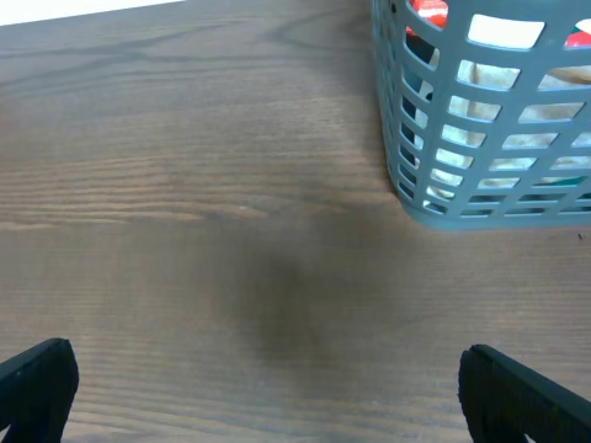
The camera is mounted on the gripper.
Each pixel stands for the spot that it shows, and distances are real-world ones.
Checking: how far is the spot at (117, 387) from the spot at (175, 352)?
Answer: 5.3 centimetres
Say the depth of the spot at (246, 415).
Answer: 29.3 centimetres
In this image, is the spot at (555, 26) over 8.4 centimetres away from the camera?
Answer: yep
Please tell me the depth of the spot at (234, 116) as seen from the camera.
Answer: 43.5 centimetres
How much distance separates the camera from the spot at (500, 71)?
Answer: 17.9 centimetres
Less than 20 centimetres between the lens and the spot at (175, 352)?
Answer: nope
